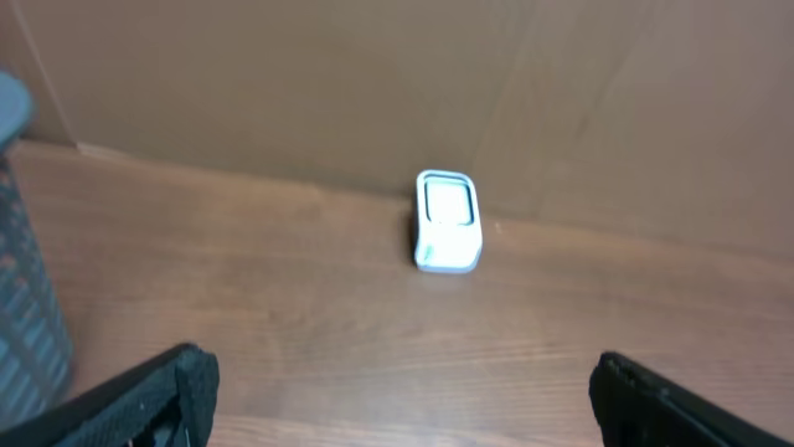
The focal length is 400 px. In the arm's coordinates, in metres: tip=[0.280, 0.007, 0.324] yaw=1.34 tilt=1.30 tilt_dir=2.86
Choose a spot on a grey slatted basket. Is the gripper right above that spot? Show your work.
Grey slatted basket: pixel (34, 337)
Going straight down, the gripper lands: below the picture
Offset right in the picture ≈ -0.230 m
Offset up in the picture ≈ 0.116 m
Picture right, in the arm's axes = (cos(yaw), sin(yaw)) = (cos(1.34), sin(1.34)) = (0.229, 0.973)
Picture up, in the arm's axes = (-sin(yaw), cos(yaw)) = (-0.973, 0.229)
Move = offset right × picture right + offset up × picture up = -0.230 × (0.229, 0.973) + 0.116 × (-0.973, 0.229) = (-0.166, -0.197) m
Goal = tip + move = (0.280, 0.007) + (-0.166, -0.197) = (0.114, -0.190) m
Distance to move = √((-0.166)² + (-0.197)²) = 0.258 m
Lined up (within 0.02 m)? 0.258 ≥ 0.02, so no
